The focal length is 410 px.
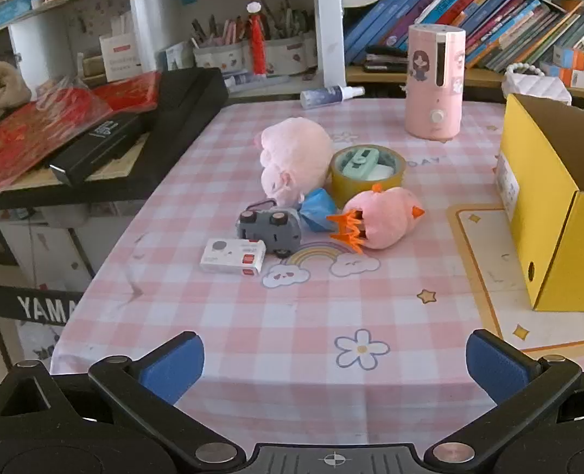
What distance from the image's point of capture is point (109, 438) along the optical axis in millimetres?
62

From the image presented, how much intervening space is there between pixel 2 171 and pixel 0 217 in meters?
0.721

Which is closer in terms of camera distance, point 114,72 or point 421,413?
point 421,413

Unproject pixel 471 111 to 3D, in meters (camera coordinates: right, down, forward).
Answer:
(0.310, -0.222, 0.640)

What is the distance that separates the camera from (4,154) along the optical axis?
25.59 inches

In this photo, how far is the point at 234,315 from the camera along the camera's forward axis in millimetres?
329

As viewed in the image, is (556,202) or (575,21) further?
(575,21)

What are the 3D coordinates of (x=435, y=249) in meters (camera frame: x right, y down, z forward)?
(0.134, 0.012, 0.366)

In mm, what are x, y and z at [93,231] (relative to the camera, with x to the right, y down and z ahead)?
(-600, -17, 1124)

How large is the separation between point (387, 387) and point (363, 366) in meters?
0.023

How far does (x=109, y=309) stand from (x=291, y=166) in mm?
228

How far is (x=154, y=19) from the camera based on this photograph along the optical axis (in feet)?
2.638

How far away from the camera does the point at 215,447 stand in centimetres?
6.3

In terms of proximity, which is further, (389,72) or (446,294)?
(389,72)

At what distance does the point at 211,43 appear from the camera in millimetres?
850

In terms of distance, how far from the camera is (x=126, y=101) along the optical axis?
684mm

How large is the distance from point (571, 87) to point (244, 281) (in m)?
0.755

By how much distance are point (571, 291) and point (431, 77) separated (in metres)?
0.354

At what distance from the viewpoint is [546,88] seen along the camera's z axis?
597 millimetres

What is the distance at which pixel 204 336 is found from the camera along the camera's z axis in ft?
1.031

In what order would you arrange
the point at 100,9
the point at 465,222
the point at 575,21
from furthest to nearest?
1. the point at 100,9
2. the point at 575,21
3. the point at 465,222

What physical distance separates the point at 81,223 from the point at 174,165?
2.310 feet

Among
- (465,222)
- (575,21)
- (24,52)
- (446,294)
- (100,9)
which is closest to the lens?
(446,294)
